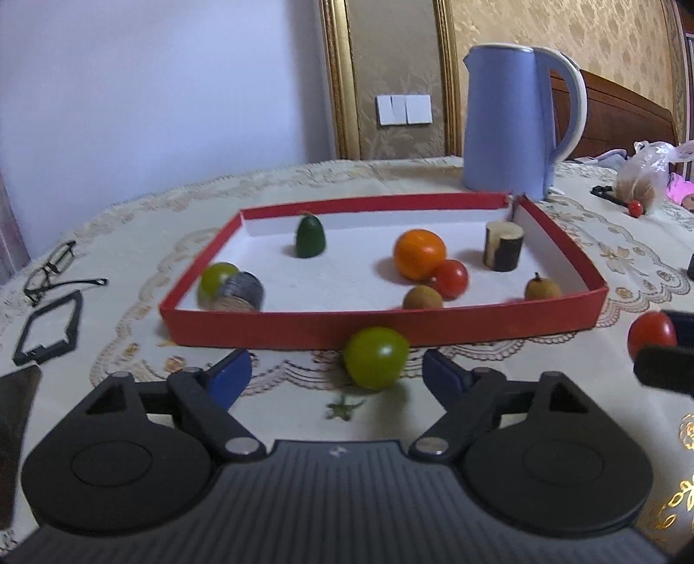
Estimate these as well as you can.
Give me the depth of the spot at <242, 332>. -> From the lens, the spot at <242, 332> is about 197 mm away.
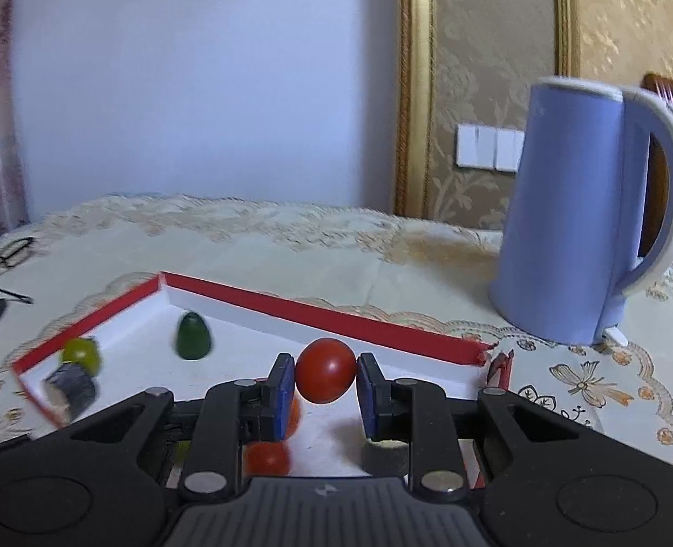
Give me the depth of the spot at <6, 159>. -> From the lens, the spot at <6, 159> is about 985 mm away.
